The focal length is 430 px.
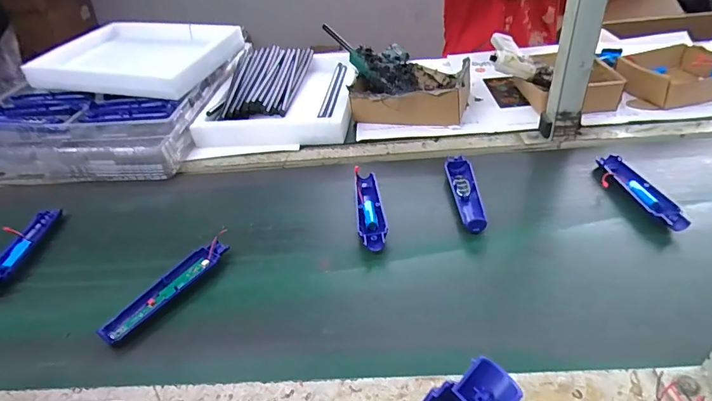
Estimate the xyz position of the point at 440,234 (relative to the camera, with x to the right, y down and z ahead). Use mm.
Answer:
(114, 46, 582)

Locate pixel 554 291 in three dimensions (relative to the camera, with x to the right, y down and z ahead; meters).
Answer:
(0.250, 0.115, 0.540)

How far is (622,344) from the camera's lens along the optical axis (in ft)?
1.626

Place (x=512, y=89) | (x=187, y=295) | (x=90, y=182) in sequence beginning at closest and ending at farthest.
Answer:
(x=187, y=295), (x=90, y=182), (x=512, y=89)

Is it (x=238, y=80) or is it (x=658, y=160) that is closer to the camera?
(x=658, y=160)

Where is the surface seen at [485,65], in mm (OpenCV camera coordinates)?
(297, -312, 987)

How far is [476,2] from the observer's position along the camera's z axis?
1098 millimetres

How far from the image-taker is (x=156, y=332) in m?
0.493

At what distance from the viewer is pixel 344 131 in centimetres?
77.3

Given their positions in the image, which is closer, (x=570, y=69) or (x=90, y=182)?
(x=570, y=69)

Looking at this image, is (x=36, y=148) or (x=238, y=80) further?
(x=238, y=80)

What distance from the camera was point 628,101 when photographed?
31.61 inches

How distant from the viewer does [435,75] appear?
0.907 meters

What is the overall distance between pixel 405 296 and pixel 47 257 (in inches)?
20.22

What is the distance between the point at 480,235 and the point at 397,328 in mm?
178

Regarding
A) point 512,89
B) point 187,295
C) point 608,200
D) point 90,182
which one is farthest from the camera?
point 512,89

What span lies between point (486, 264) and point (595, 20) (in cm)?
37.9

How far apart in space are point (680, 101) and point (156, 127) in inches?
39.68

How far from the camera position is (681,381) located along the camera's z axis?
0.380 meters

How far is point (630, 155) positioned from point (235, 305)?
64.0 centimetres

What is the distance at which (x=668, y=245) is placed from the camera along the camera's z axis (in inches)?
21.55

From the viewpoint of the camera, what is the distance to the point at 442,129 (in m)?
0.775
